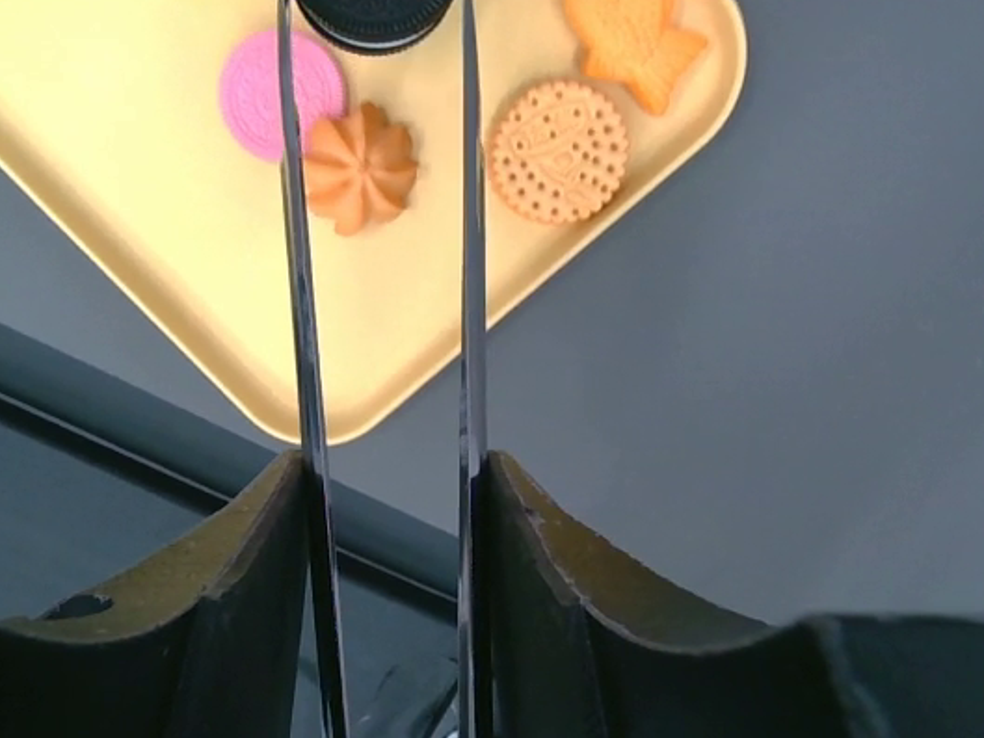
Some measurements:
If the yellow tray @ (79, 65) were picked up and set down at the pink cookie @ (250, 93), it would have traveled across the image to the right.
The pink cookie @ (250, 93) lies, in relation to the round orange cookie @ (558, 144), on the left side of it in the image.
